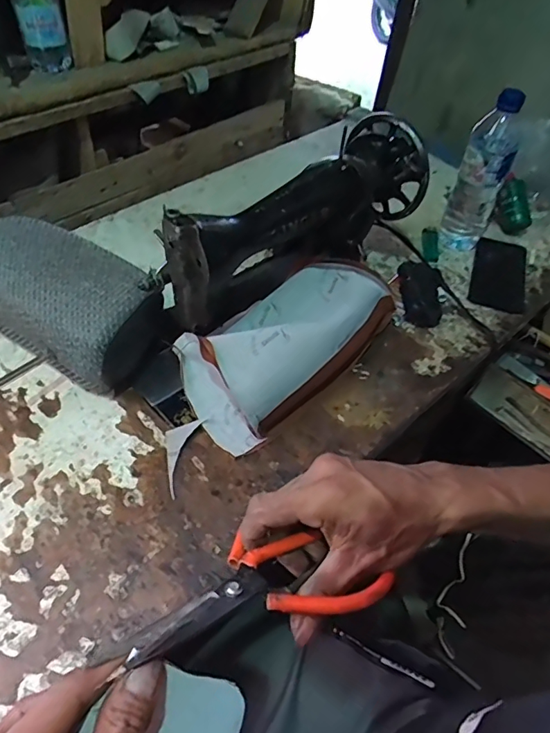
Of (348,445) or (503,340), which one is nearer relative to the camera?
(348,445)

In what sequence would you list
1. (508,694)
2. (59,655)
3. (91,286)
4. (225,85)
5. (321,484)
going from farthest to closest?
(225,85) → (508,694) → (91,286) → (59,655) → (321,484)

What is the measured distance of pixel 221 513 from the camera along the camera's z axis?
48.0 centimetres

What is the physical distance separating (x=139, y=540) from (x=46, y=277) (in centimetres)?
29.7

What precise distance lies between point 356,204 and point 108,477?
1.364ft

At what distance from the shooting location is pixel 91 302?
1.670ft

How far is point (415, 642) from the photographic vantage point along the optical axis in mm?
1030

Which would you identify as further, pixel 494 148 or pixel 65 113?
pixel 65 113

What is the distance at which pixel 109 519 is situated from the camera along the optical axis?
47.1cm

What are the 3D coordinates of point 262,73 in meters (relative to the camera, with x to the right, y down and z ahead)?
(-0.027, -0.613, 1.020)

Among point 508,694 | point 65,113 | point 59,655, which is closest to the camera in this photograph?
point 59,655

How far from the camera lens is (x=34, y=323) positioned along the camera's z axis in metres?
0.514

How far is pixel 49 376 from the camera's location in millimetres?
579

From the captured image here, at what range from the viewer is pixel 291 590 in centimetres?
30.7

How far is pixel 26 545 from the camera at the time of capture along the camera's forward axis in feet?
1.481

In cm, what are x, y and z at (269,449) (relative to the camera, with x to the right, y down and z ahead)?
(-0.6, 9.0, 52.7)

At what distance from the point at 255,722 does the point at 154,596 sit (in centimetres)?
21.3

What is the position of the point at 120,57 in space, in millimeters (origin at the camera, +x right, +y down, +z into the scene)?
(-250, -503, 793)

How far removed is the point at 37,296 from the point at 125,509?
0.797 feet

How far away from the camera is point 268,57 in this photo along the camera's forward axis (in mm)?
982

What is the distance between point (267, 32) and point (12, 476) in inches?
36.24

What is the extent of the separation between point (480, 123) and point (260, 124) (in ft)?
1.699

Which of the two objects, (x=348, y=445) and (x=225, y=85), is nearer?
(x=348, y=445)
